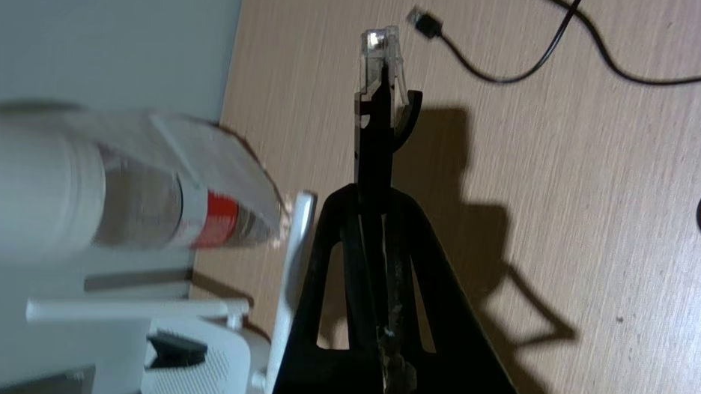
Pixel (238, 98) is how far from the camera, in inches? Approximately 20.9 inches
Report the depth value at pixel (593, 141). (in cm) Approximately 34.6 centimetres
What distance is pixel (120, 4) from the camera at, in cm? Approximately 40.2 centimetres
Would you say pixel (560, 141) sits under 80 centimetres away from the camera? Yes
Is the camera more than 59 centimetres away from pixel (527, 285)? No
